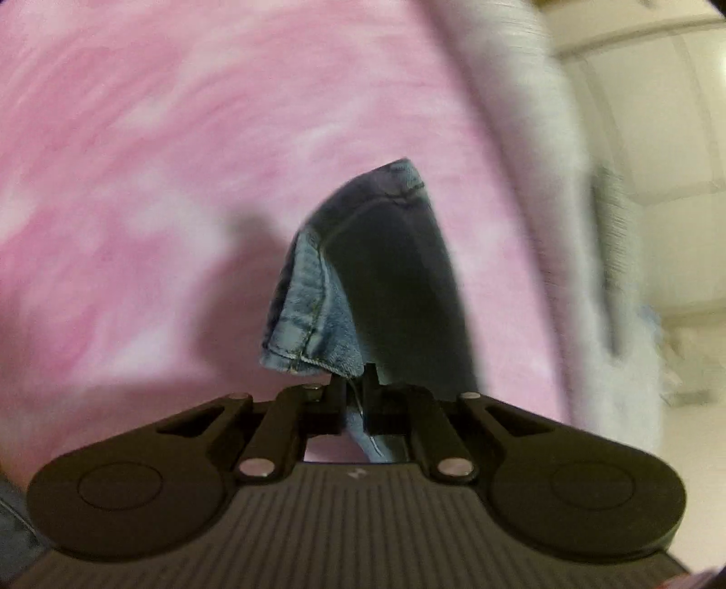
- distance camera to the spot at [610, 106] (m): 1.172
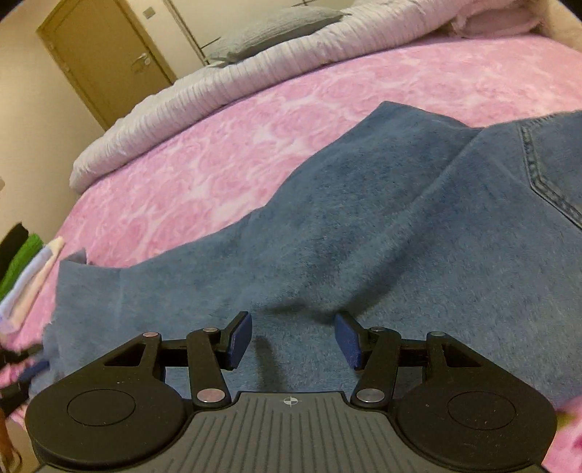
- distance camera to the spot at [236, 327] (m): 0.107
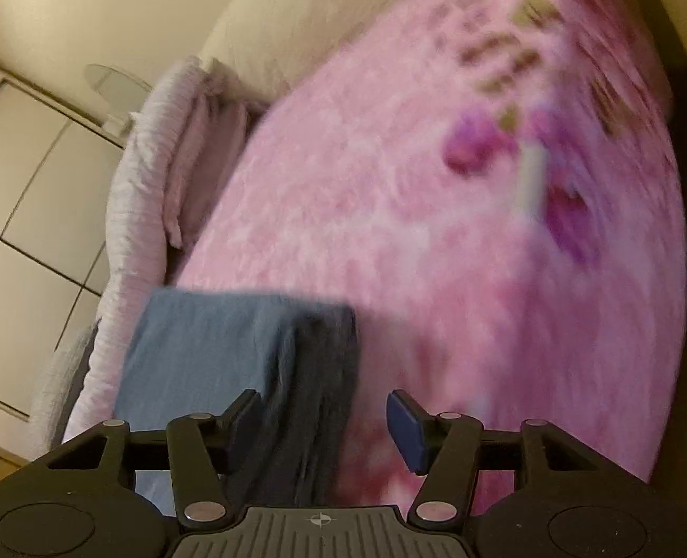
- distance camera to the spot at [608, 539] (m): 0.040
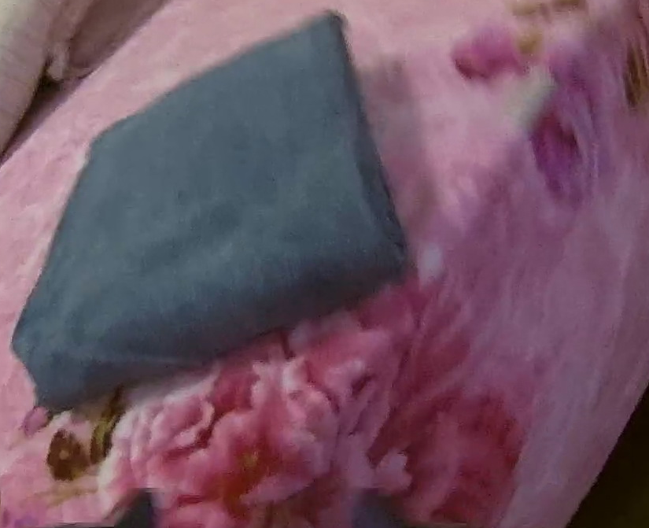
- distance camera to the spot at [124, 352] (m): 0.285
